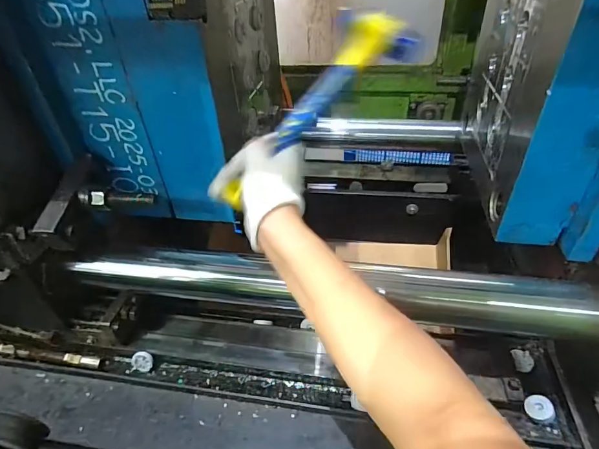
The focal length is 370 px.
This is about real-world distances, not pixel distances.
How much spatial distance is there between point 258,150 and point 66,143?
0.25 meters

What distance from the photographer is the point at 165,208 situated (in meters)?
0.51

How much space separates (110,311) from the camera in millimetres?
506

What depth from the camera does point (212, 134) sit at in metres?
0.43

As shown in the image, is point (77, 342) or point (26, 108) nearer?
point (26, 108)

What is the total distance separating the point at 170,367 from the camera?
515 millimetres

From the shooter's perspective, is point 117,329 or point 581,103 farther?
point 117,329

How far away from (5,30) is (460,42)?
35.60 inches

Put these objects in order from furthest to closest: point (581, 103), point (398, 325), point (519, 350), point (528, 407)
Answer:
point (519, 350) > point (528, 407) > point (581, 103) > point (398, 325)

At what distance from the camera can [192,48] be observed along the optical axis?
1.232 ft

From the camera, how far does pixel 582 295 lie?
0.39 meters

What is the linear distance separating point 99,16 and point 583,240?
557mm

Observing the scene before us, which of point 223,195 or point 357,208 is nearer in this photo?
point 223,195

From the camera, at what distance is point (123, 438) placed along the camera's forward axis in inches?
17.86

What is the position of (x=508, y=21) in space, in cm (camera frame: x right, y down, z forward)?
(26.5, -25.8, 46.8)

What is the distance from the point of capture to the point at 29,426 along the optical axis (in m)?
0.38

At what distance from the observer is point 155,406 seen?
0.48m

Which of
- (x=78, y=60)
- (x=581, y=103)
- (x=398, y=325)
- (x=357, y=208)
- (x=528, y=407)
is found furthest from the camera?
(x=357, y=208)

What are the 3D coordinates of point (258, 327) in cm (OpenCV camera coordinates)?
(-6.0, 15.2, 54.7)

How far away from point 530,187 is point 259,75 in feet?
1.30

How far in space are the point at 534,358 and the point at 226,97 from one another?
531mm

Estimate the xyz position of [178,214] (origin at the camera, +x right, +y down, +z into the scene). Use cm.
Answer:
(-16.9, -1.4, 51.8)

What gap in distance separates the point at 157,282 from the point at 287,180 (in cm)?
31.2
